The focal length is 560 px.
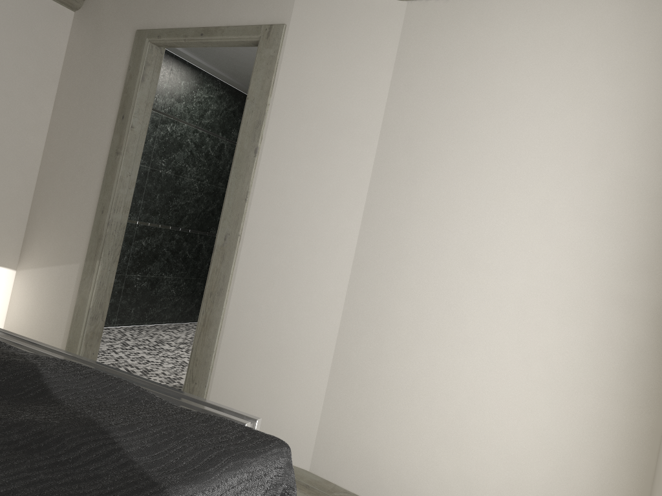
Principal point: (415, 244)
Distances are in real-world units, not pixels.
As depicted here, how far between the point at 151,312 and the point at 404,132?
4.25m

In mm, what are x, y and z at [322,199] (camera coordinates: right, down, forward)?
(-538, -257, 3251)

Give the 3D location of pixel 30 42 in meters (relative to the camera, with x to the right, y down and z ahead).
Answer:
(-2.97, -1.56, 4.37)

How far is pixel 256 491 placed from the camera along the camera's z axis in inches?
47.6

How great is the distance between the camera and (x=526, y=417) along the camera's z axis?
2578 mm

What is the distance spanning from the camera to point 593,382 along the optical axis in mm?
2457

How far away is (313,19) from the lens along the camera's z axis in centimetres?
338

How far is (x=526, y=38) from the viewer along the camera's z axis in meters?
2.81

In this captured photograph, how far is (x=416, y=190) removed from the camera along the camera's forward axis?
9.87 feet

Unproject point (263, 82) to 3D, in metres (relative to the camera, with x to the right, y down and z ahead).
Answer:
(-0.93, -0.99, 3.46)

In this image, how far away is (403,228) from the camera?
3.02 m

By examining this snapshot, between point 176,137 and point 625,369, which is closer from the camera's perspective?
point 625,369

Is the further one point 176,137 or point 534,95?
point 176,137

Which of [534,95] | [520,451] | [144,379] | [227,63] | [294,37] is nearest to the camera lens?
[144,379]

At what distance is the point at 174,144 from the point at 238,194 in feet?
9.61

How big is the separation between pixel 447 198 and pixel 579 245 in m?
0.72

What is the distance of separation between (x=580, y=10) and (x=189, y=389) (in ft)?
10.00

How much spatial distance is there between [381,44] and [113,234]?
244 centimetres

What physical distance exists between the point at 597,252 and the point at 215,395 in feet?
7.67

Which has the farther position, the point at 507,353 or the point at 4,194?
the point at 4,194

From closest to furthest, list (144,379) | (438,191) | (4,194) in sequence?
(144,379)
(438,191)
(4,194)

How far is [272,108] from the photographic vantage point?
342 centimetres

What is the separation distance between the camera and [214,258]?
3.48 metres
